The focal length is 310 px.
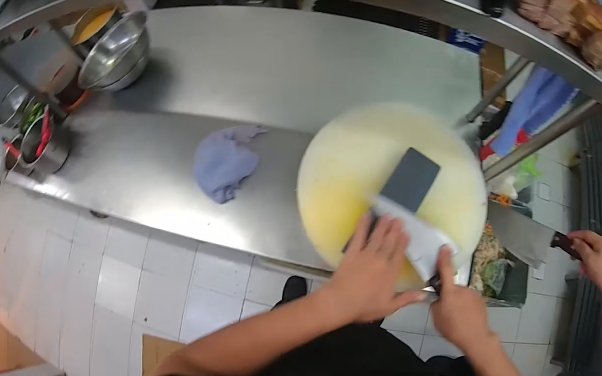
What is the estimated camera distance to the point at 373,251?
0.431 m

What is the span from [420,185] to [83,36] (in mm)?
1077

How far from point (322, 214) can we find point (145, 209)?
1.376 feet

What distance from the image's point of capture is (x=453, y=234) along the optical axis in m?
0.485

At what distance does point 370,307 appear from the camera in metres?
0.376

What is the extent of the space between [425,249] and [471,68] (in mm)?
581

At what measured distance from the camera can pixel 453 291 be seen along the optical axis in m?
0.404

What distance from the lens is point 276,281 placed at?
1.388m

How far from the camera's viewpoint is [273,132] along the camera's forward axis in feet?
2.229

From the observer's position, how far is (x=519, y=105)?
1.586ft

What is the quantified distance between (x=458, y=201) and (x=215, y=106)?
61.1cm

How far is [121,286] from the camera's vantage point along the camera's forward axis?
52.71 inches

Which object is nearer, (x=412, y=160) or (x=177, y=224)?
(x=412, y=160)

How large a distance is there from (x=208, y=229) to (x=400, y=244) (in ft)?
1.302

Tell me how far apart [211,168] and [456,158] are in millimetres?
490

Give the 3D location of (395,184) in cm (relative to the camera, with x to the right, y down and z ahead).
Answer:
(16.0, -0.8, 50.6)

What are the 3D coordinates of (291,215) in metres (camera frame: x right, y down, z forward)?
(-0.021, 0.058, 0.651)

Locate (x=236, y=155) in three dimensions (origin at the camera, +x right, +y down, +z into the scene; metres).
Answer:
(-0.135, -0.070, 0.637)

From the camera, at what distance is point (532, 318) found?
1166 millimetres

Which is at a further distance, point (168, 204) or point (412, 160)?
point (168, 204)
